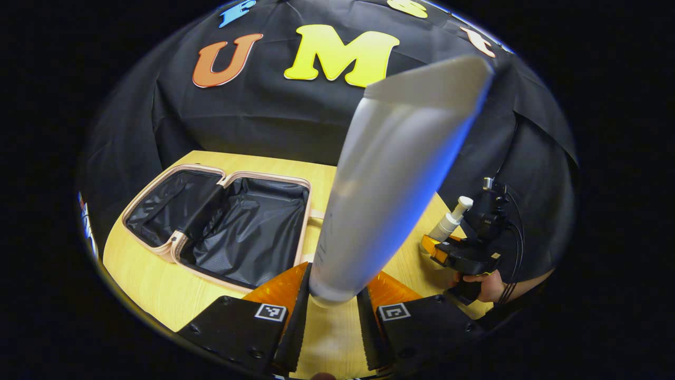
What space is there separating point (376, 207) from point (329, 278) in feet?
0.198

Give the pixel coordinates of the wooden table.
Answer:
(153, 285)

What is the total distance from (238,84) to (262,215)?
515 millimetres

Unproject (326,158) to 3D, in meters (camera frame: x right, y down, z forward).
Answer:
(-0.035, -0.136, 0.588)

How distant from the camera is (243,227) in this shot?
304mm

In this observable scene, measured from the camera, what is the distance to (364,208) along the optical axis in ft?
0.197

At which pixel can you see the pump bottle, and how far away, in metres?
[448, 221], 0.275 metres

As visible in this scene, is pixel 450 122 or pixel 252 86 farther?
pixel 252 86

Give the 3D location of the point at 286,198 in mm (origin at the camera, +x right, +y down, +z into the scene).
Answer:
(-126, 19, 409)

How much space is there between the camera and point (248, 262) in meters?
0.244

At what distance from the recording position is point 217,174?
35.9cm

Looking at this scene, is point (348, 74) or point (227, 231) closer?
point (227, 231)

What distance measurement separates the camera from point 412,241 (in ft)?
1.220

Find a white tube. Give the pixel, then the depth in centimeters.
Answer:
(390, 174), 5.2 centimeters

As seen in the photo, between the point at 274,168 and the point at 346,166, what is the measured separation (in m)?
0.522

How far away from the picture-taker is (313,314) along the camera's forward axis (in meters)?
0.200

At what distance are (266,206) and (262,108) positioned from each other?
1.226ft

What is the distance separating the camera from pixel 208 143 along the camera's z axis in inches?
20.58

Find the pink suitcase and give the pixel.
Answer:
(226, 226)

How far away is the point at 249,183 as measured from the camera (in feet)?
1.286

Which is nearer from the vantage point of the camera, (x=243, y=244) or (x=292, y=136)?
(x=243, y=244)
